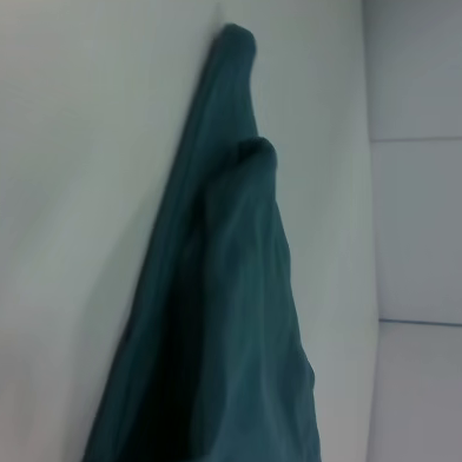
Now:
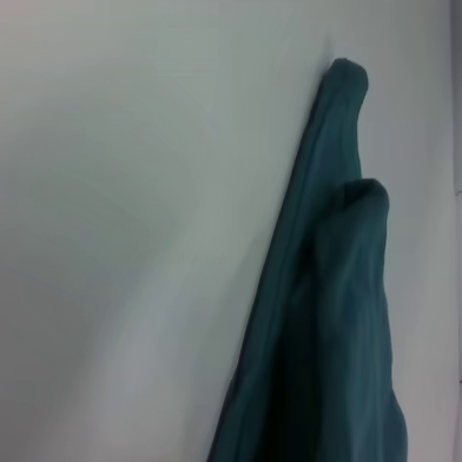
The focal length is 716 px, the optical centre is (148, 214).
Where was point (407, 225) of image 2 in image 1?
[316, 176]
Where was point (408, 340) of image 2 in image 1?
[320, 284]
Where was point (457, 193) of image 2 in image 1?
[373, 143]
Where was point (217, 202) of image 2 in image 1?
[101, 165]
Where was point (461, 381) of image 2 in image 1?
[380, 320]
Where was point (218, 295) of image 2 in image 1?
[106, 251]
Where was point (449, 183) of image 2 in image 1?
[364, 133]
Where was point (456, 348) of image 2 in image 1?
[376, 289]
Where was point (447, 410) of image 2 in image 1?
[367, 348]
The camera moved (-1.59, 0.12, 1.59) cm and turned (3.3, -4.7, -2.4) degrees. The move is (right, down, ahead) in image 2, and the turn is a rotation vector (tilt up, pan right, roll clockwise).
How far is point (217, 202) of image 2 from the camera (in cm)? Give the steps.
Same point in image 1: (101, 165)
Lens distortion: small
Without the rotation = (101, 165) rotated by (-3.3, 4.7, 2.4) degrees = (161, 206)
Parallax in x = 161 − 217 = -56 px
Pixels from centre = 161 − 148 = 13 px
Depth = (focal length × move right − pixels from centre × move ahead) ÷ parallax = (716 × (-1.59) − 13 × 1.59) ÷ (-56) = (-1138.44 − 20.67) ÷ (-56) = -1159.11 ÷ (-56) = 20.7 cm
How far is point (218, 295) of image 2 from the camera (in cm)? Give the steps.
Same point in image 1: (106, 251)
Lens distortion: small
Without the rotation = (106, 251) rotated by (-3.3, 4.7, 2.4) degrees = (162, 292)
Parallax in x = 162 − 218 = -56 px
Pixels from centre = 162 − 148 = 14 px
Depth = (focal length × move right − pixels from centre × move ahead) ÷ parallax = (716 × (-1.59) − 14 × 1.59) ÷ (-56) = (-1138.44 − 22.26) ÷ (-56) = -1160.7 ÷ (-56) = 20.7 cm
